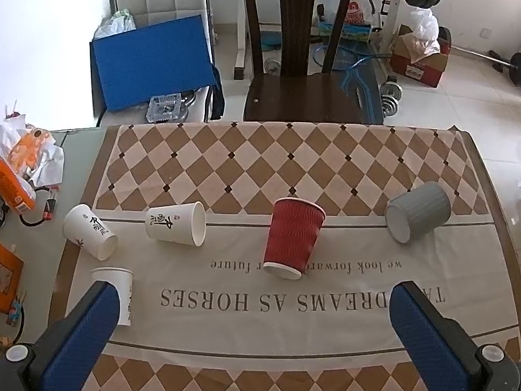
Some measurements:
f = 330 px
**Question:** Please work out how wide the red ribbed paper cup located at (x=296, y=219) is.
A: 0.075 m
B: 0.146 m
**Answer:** A: 0.075 m

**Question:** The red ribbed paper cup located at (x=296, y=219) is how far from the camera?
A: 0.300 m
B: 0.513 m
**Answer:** B: 0.513 m

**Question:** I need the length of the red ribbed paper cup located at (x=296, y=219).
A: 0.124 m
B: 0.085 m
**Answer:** A: 0.124 m

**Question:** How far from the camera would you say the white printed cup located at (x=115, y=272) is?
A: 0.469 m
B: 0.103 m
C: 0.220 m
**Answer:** A: 0.469 m

